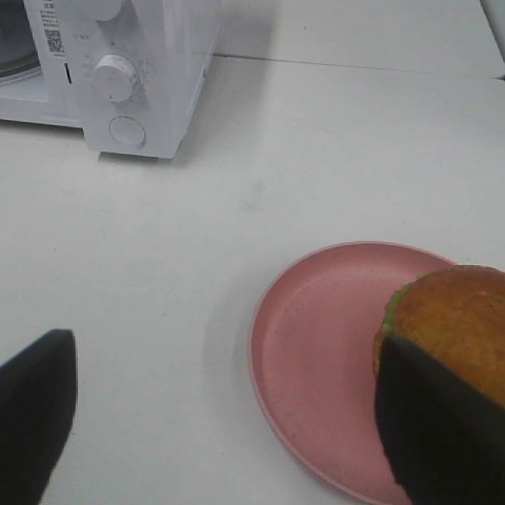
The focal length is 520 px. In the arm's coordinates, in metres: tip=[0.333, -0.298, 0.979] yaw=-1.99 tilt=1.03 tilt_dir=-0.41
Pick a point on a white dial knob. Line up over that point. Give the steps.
White dial knob: at (114, 74)
Going straight down, the gripper lands: below the picture
Gap right in the picture ~ -0.097 m
Gap up in the picture ~ 0.336 m
Picture right, in the arm's axes = (cos(yaw), sin(yaw)) = (cos(-1.99), sin(-1.99)) = (-0.407, -0.913)
Picture up, in the arm's axes = (-sin(yaw), cos(yaw)) = (0.913, -0.407)
Move = gap right * picture right + gap up * picture up = -0.097 * (-0.407, -0.913) + 0.336 * (0.913, -0.407) = (0.346, -0.048) m
Target = tip + move = (0.333, -0.298) + (0.346, -0.048) = (0.679, -0.346) m
Length of the move = sqrt(0.346**2 + (-0.048)**2) = 0.349 m
Lined up already (within 0.02 m)? 0.349 >= 0.02, so no
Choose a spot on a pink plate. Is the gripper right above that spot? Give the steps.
Pink plate: at (318, 320)
Going straight down, the gripper lands: below the picture
Gap right in the picture ~ 0.067 m
Gap up in the picture ~ 0.146 m
Picture right, in the arm's axes = (cos(yaw), sin(yaw)) = (cos(-1.99), sin(-1.99)) = (-0.407, -0.913)
Picture up, in the arm's axes = (-sin(yaw), cos(yaw)) = (0.913, -0.407)
Move = gap right * picture right + gap up * picture up = 0.067 * (-0.407, -0.913) + 0.146 * (0.913, -0.407) = (0.106, -0.121) m
Target = tip + move = (0.333, -0.298) + (0.106, -0.121) = (0.439, -0.419) m
Length of the move = sqrt(0.106**2 + (-0.121)**2) = 0.161 m
Lined up (within 0.02 m)? 0.161 >= 0.02, so no
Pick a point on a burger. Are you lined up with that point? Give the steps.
Burger: at (477, 318)
Going straight down, the gripper lands: below the picture
Gap right in the picture ~ 0.141 m
Gap up in the picture ~ 0.097 m
Picture right, in the arm's axes = (cos(yaw), sin(yaw)) = (cos(-1.99), sin(-1.99)) = (-0.407, -0.913)
Picture up, in the arm's axes = (-sin(yaw), cos(yaw)) = (0.913, -0.407)
Move = gap right * picture right + gap up * picture up = 0.141 * (-0.407, -0.913) + 0.097 * (0.913, -0.407) = (0.031, -0.168) m
Target = tip + move = (0.333, -0.298) + (0.031, -0.168) = (0.364, -0.466) m
Length of the move = sqrt(0.031**2 + (-0.168)**2) = 0.171 m
Lined up (within 0.02 m)? 0.171 >= 0.02, so no
